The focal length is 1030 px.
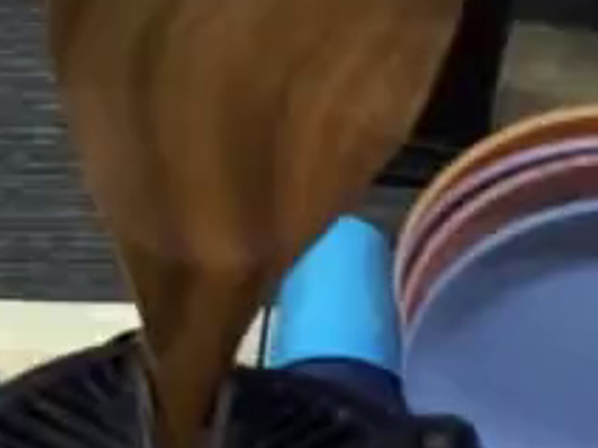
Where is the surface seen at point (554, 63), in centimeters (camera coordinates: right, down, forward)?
(45.0, -28.6, 194.3)

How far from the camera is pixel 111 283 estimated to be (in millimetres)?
1754

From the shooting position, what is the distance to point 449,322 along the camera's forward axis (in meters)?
0.468

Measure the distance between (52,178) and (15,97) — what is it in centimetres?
26.8

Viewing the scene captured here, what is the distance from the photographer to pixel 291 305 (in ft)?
1.683

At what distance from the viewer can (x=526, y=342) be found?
1.557 feet

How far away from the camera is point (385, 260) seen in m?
0.538

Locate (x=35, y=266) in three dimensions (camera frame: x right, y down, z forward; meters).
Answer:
(-0.465, 0.074, 1.778)

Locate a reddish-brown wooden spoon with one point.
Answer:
(260, 23)

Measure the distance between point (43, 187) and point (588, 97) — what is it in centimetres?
98.7

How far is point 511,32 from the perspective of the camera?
6.598ft

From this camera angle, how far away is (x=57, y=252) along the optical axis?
5.917ft

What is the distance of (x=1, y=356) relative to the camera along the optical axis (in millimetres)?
579
